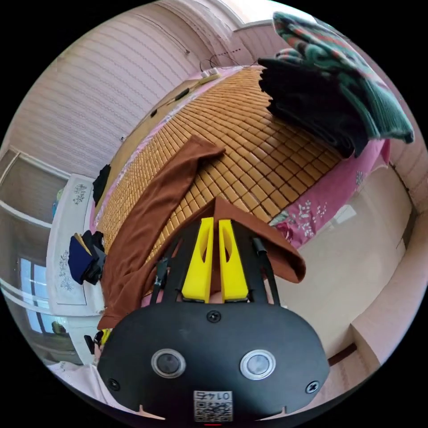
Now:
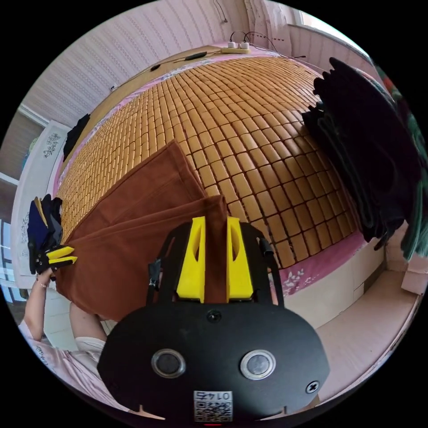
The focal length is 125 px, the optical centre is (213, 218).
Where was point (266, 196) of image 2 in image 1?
[262, 165]
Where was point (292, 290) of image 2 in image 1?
[311, 223]
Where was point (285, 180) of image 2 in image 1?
[270, 151]
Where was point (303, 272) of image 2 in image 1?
[310, 202]
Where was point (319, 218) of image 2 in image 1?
[303, 163]
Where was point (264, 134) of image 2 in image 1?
[249, 132]
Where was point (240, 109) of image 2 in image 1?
[229, 123]
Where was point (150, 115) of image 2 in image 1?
[170, 148]
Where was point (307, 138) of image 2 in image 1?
[277, 121]
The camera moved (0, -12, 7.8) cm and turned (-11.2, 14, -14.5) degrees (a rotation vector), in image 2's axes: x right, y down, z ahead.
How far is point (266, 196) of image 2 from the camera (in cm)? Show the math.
In image 1: (262, 165)
Lens distortion: too large to triangulate
Depth by eye ≈ 18.7 cm
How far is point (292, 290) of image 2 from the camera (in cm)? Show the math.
In image 1: (311, 223)
Lens distortion: too large to triangulate
Depth by eye ≈ 17.5 cm
